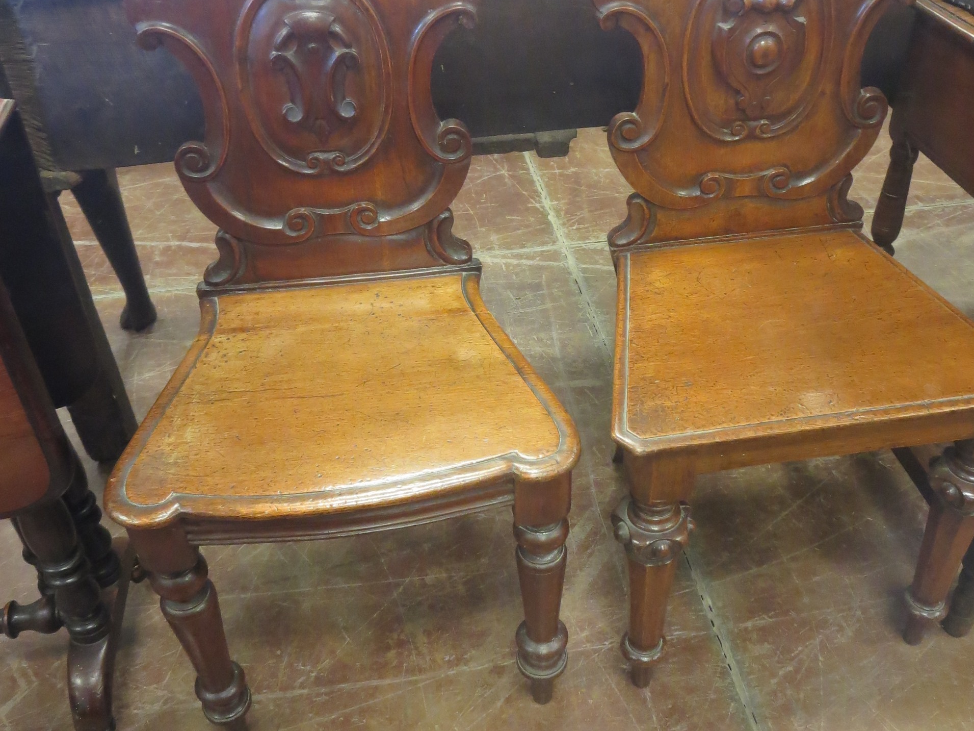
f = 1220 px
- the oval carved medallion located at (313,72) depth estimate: 1.20 m
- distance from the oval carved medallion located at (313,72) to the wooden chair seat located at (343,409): 0.33 m
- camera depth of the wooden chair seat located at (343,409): 1.14 m
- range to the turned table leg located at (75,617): 1.22 m
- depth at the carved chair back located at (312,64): 1.20 m
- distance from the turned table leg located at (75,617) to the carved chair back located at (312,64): 0.60 m
